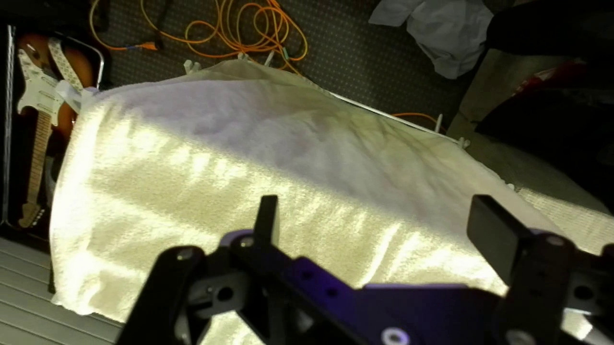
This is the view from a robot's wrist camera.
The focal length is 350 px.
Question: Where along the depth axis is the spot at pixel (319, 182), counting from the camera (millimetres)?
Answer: around 438 millimetres

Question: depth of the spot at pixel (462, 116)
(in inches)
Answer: around 46.2 inches

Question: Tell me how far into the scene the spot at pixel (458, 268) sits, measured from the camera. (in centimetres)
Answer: around 44.9 centimetres

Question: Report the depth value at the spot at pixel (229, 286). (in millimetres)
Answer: around 114 millimetres

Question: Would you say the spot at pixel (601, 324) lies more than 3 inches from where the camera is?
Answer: yes

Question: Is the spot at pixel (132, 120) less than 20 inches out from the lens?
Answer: yes

